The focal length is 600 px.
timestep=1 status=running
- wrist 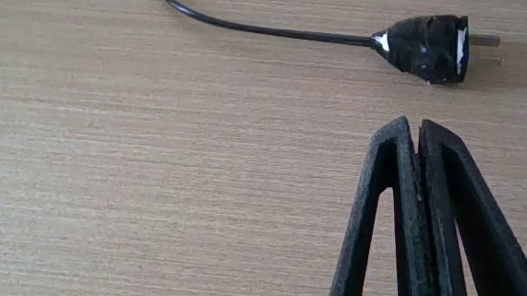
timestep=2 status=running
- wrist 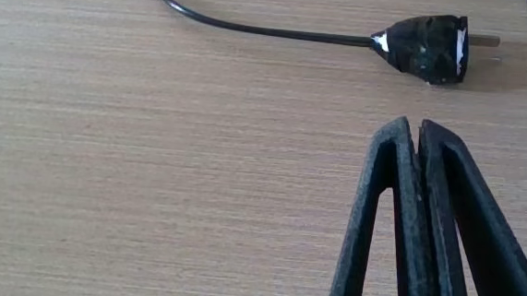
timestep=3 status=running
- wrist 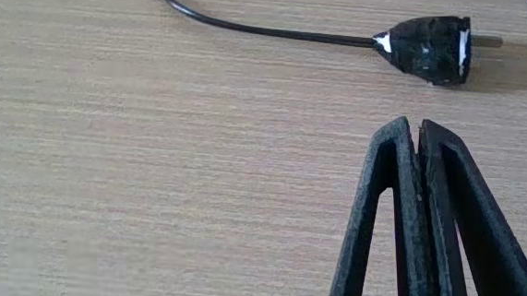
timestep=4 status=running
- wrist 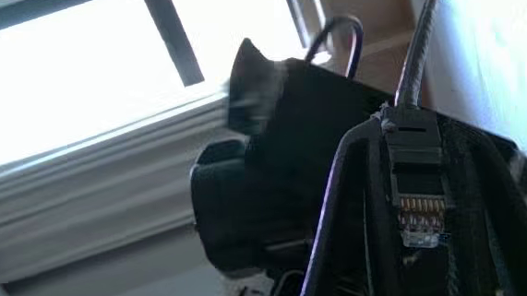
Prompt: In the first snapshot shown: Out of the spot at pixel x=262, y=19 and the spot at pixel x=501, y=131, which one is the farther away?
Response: spot at pixel x=262, y=19

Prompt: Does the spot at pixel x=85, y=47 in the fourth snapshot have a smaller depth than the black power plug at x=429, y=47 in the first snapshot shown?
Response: No.

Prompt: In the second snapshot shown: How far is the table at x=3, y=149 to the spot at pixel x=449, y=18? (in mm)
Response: 199

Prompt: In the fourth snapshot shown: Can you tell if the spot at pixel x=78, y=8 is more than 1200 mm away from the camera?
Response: Yes.

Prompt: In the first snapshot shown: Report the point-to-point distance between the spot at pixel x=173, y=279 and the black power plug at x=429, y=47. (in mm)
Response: 141

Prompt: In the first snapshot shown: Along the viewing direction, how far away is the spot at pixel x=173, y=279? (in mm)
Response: 230

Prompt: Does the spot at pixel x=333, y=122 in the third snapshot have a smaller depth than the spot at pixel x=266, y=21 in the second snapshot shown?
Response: Yes.

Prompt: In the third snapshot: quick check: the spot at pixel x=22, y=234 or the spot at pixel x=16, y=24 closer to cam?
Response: spot at pixel x=22, y=234

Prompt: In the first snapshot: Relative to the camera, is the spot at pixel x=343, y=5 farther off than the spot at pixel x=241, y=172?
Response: Yes.

